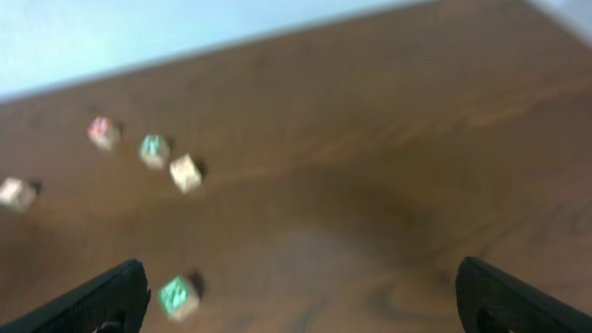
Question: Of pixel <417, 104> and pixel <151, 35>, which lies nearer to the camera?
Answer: The closer one is pixel <417, 104>.

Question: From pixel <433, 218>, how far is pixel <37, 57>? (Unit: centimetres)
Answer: Approximately 78.3 centimeters.

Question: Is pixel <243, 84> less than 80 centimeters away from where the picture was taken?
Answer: Yes.

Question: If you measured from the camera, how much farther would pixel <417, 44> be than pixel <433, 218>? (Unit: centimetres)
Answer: Depth difference is 18.9 centimeters.

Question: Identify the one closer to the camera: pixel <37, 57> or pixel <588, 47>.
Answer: Pixel <588, 47> sits closer.

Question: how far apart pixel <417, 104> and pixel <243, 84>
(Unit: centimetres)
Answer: About 29.9 centimeters, straight-line.

